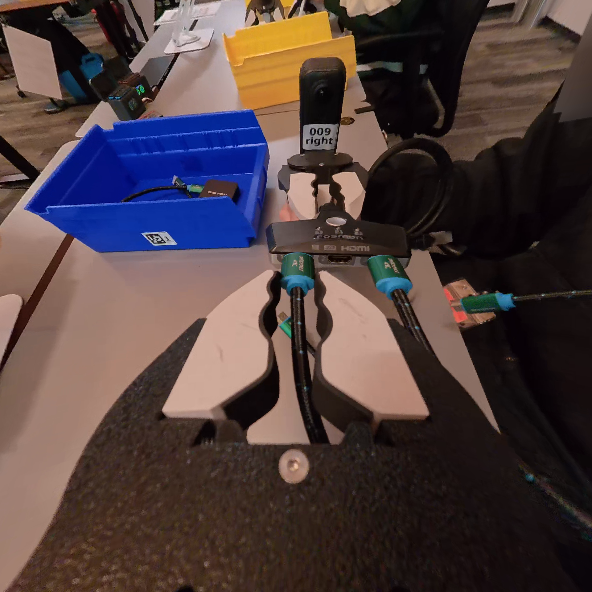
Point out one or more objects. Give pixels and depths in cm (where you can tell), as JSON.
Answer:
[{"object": "stiff green plug", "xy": [297, 262], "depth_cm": 14.4}, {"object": "floppy braided cable", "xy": [299, 346]}]

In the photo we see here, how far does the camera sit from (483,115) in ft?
5.90

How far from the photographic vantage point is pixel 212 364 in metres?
0.07

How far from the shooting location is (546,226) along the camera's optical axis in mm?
323

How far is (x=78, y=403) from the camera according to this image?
0.29 meters

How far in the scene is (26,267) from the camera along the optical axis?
415 millimetres

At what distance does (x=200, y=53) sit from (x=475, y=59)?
107.83 inches

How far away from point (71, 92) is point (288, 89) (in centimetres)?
333.0

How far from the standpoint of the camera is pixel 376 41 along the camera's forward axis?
0.72m

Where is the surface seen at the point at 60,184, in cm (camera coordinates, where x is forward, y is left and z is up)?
(36.8, 35.0, 16.5)

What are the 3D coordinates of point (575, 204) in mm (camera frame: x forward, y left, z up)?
(259, -292, 96)

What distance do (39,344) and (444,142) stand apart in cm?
221.0

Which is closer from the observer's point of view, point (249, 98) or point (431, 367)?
point (431, 367)

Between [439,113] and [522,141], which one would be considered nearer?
[522,141]

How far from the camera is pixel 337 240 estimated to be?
0.526 ft

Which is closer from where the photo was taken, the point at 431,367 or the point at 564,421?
the point at 431,367

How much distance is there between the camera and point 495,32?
99.79 inches

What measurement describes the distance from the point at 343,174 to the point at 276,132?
388 millimetres
